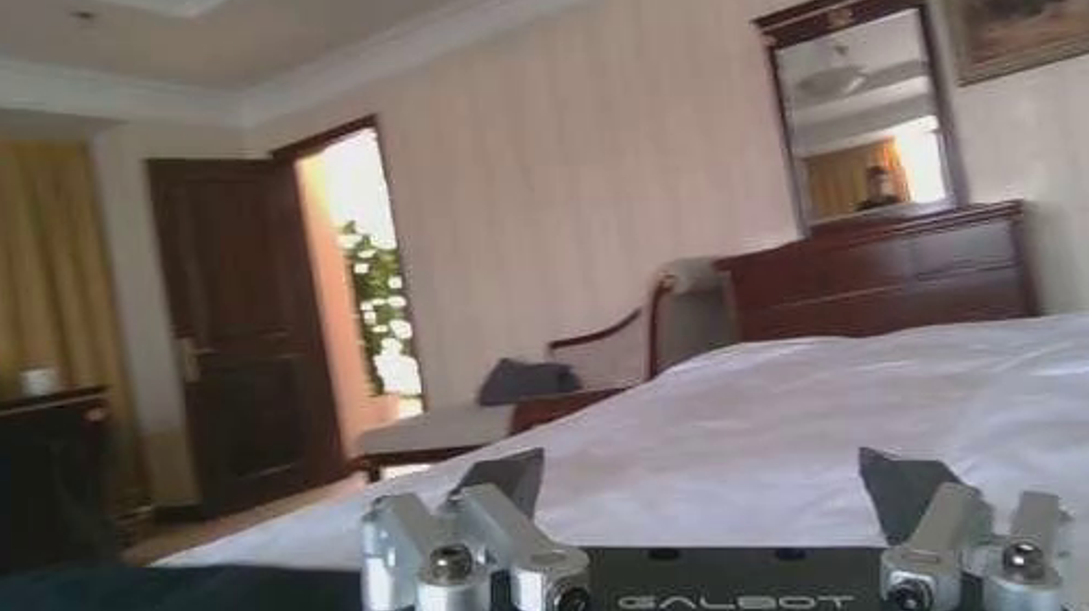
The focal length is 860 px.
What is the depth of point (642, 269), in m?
4.125
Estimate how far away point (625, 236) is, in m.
4.169
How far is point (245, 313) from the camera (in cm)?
492.7
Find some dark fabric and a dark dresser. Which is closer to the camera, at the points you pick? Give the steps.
Dark fabric: at (516, 380), depth ≈ 409.9 cm
Dark dresser: at (884, 271), depth ≈ 313.0 cm
Compare the depths: 313.0 < 409.9
Closer to the camera: dark dresser
